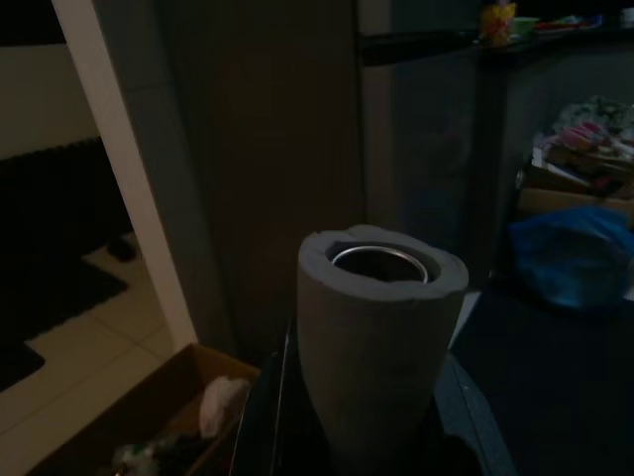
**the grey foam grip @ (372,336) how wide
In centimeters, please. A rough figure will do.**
2 centimetres

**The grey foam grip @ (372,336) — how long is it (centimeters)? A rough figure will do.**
4 centimetres

